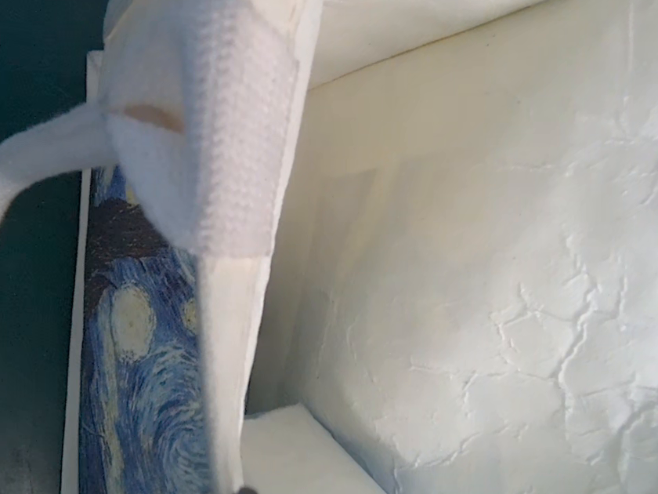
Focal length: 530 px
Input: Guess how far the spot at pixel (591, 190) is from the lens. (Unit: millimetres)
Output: 214 mm.
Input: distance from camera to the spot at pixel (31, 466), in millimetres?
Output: 318 mm.
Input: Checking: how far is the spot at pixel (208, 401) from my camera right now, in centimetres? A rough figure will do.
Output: 8 cm.
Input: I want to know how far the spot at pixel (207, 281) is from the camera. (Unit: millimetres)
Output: 66 mm.
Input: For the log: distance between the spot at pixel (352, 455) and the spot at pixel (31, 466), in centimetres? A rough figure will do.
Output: 20 cm.
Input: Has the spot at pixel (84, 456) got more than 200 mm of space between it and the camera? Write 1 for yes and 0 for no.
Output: 1
